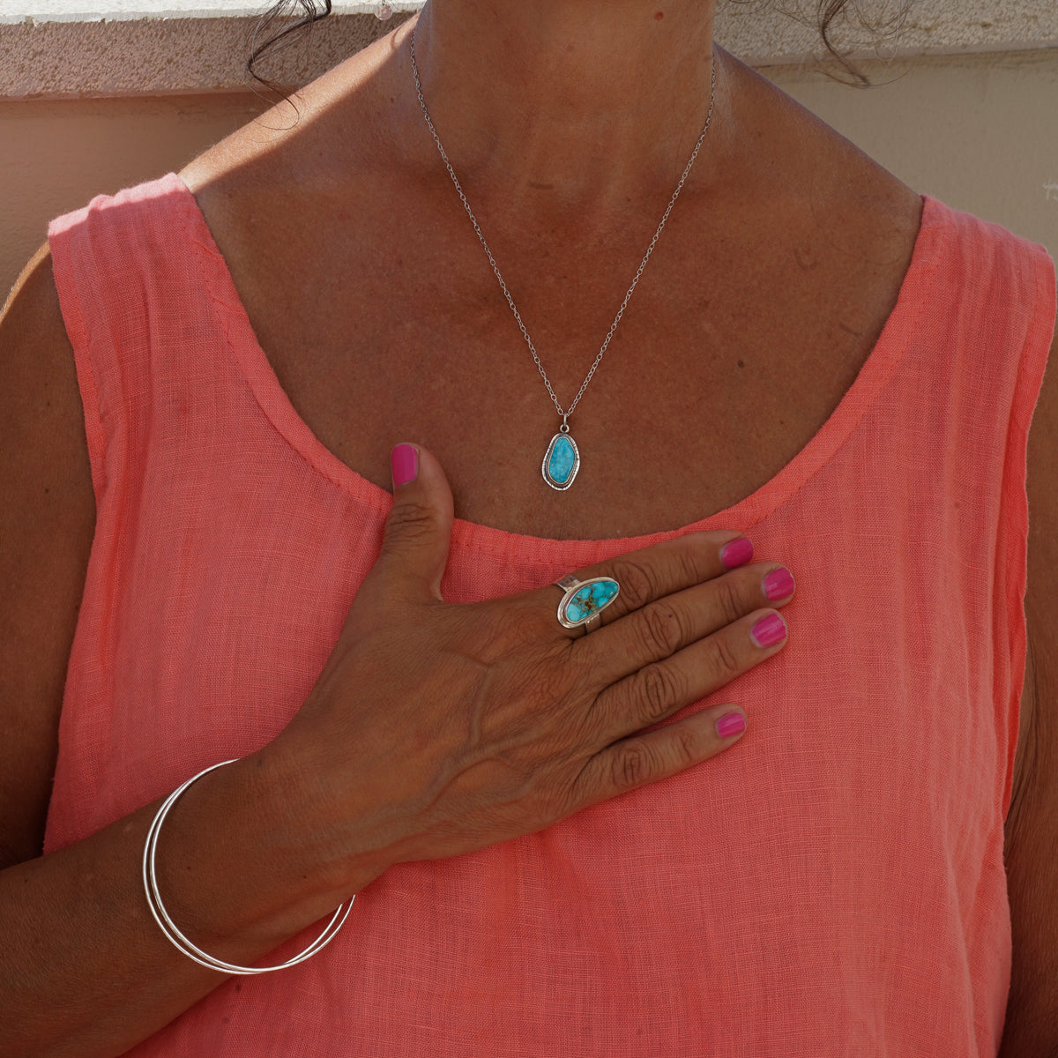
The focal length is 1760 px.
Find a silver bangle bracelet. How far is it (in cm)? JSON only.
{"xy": [175, 930], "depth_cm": 57.8}
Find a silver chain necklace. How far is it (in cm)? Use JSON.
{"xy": [564, 443], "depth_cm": 62.2}
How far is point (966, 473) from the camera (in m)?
0.63
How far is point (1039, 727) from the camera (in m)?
0.66
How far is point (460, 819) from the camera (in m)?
0.58
